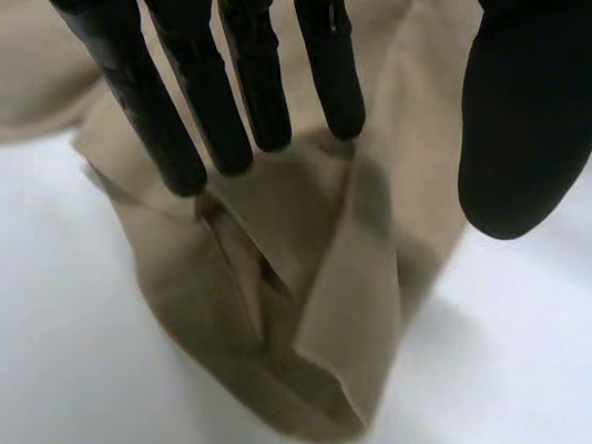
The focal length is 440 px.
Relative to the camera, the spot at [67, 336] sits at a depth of 18 cm.
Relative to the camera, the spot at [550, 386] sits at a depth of 15 cm.
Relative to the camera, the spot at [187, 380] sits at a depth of 17 cm.
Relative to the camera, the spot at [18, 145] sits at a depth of 27 cm.
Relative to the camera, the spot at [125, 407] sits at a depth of 16 cm.
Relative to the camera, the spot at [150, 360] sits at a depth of 18 cm.
